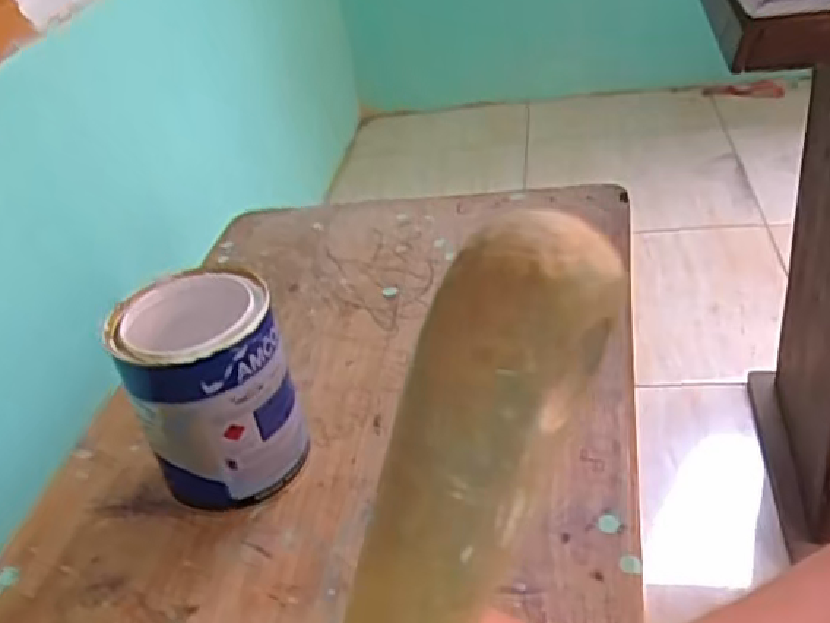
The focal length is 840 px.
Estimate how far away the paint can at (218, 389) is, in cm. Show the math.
Edge pixels: (164, 277), (263, 500)
Actual size ≈ 15.5 cm
Size in the image = √((263 − 164)² + (500 − 277)²) = 244 px
Depth = focal length × actual size / size in the image = 840 × 15.5 / 244 = 53.4 cm
